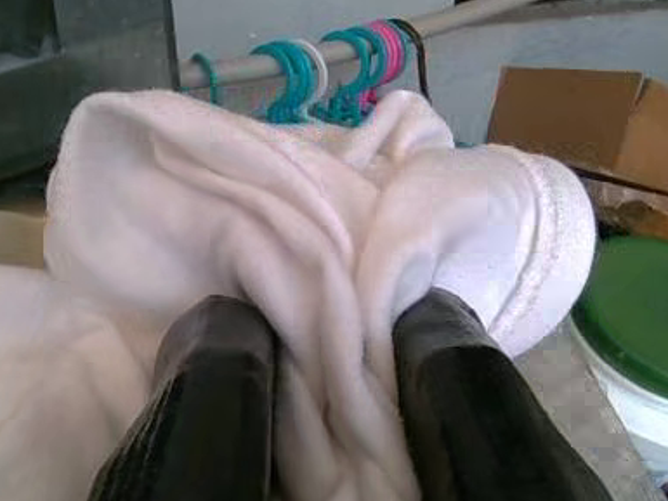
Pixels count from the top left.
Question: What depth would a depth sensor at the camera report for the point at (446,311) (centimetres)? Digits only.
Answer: 8

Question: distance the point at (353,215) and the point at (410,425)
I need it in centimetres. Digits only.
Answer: 3

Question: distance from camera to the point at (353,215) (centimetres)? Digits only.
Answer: 9

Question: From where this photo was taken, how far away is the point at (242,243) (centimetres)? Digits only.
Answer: 9

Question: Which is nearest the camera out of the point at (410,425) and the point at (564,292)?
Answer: point at (410,425)

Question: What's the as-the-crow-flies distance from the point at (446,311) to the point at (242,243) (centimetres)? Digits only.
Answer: 3

